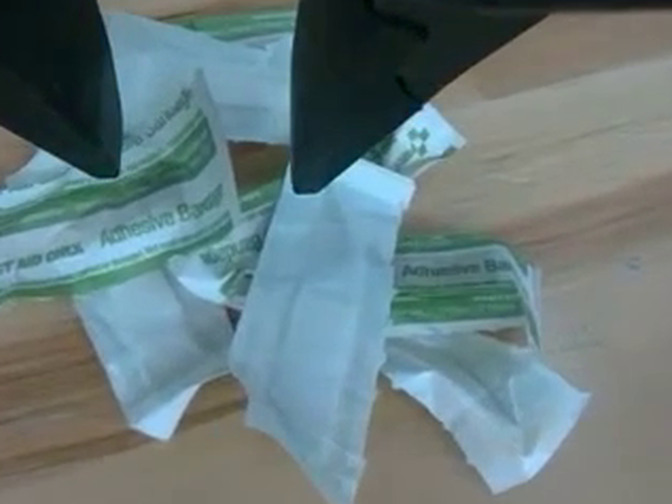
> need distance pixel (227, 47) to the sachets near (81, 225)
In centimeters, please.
approx. 4.4cm
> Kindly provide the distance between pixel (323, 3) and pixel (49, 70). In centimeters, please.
approx. 3.5cm
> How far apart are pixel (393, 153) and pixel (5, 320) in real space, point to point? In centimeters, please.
approx. 7.4cm
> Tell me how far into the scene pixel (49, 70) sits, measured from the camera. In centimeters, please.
approx. 7.7cm
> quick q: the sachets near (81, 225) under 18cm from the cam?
yep
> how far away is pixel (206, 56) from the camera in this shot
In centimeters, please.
approx. 12.6cm
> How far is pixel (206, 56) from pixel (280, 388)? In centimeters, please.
approx. 6.3cm
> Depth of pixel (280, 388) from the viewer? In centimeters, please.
approx. 10.4cm
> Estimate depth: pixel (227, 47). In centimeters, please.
approx. 12.7cm
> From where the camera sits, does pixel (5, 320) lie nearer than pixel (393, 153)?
yep
